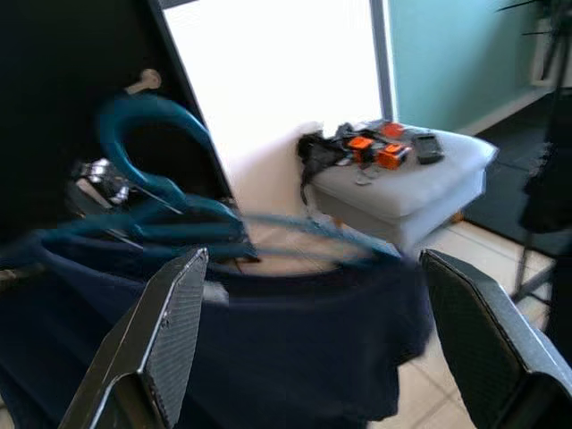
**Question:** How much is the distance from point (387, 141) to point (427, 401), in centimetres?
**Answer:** 85.0 cm

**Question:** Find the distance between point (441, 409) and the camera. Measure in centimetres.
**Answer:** 90.8 cm

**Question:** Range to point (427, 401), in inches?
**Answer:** 36.6 in

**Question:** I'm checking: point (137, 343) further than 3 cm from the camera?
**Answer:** yep

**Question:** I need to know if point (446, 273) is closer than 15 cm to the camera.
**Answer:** yep

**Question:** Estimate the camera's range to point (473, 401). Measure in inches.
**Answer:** 3.2 in

